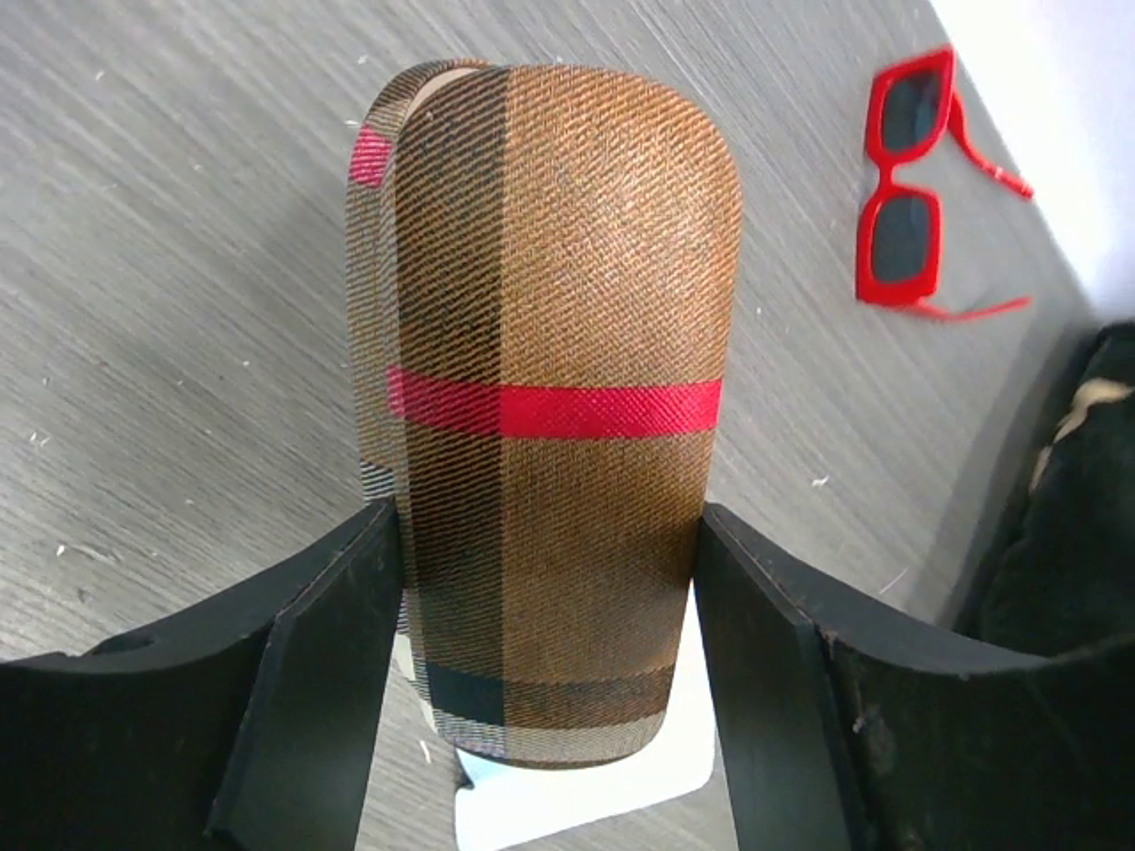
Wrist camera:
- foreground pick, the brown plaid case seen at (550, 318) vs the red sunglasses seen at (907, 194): The brown plaid case
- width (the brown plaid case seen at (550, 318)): 7cm
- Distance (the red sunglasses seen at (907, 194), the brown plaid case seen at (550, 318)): 35cm
